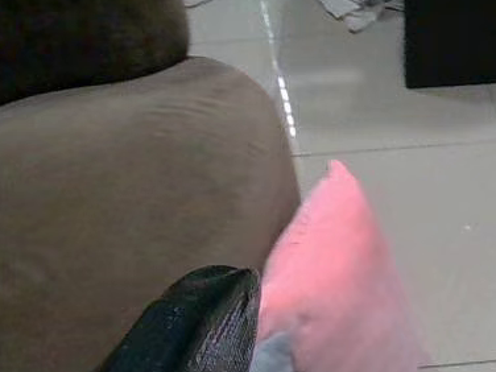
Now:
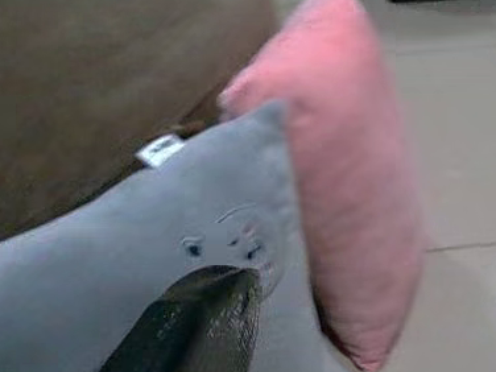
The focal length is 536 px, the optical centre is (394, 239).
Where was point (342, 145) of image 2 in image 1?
[339, 339]
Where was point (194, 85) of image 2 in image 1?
hidden
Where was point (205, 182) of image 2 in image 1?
out of view
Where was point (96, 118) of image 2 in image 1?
hidden
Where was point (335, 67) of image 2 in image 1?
[336, 273]
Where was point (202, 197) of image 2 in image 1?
out of view
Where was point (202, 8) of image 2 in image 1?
[227, 218]
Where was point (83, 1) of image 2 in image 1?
[133, 232]
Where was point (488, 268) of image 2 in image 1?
out of view
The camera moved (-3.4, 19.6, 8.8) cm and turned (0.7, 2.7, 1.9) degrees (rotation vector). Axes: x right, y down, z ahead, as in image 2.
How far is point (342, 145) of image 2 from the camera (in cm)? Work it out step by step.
In image 1: (339, 339)
Lens distortion: small
Corrected for the turn = (339, 339) rotated by (-0.7, -2.7, -1.9) degrees = (317, 349)
Disparity in y = 349 - 145 = 204 px
Pixels from centre = 349 - 239 = 110 px
Depth = (focal length * move down - pixels from centre * move ahead) / disparity = (536 * 19.6 - 110 * 8.8) / 204 = (10505.6 - 968) / 204 = 9537.6 / 204 = 46.8 cm
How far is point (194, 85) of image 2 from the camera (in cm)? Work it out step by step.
In image 1: hidden, so can't triangulate
Estimated depth: about 43.2 cm
